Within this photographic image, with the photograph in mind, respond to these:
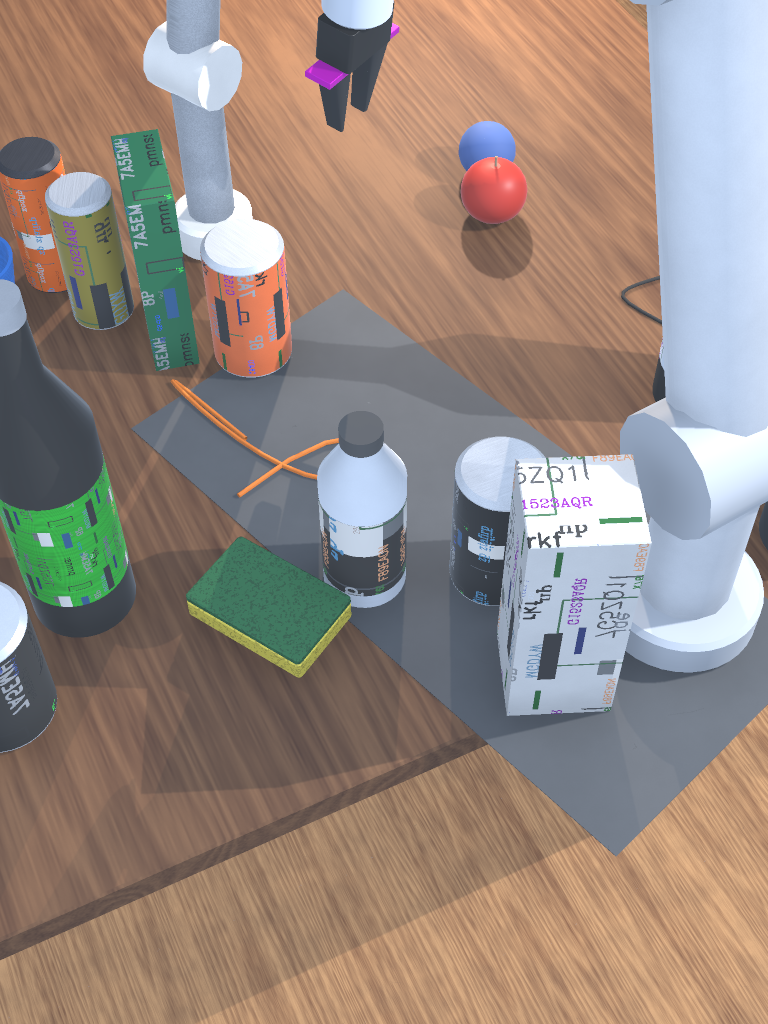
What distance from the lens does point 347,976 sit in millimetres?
1582

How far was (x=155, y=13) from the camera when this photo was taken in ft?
4.94

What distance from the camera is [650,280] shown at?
1243 millimetres

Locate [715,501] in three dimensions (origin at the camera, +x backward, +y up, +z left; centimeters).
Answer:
(-83.8, 0.6, -19.8)

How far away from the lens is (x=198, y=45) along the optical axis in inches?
43.58

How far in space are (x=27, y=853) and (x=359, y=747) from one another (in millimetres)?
230

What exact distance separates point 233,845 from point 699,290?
0.47m

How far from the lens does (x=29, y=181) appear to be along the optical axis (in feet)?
3.73

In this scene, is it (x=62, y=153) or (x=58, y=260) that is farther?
(x=62, y=153)

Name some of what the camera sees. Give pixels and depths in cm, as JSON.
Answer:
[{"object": "sponge", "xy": [269, 606], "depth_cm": 100.4}, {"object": "can", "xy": [247, 297], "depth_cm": 109.8}]

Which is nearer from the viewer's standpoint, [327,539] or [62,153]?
[327,539]

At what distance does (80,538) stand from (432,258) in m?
0.48

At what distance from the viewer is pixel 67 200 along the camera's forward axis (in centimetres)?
111.2

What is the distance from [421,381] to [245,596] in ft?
0.88

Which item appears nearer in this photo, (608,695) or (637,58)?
(608,695)

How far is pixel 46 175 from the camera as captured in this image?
3.744 feet

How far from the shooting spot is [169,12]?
3.600ft

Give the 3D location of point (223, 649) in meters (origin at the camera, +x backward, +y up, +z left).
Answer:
(-1.011, -0.099, 0.116)
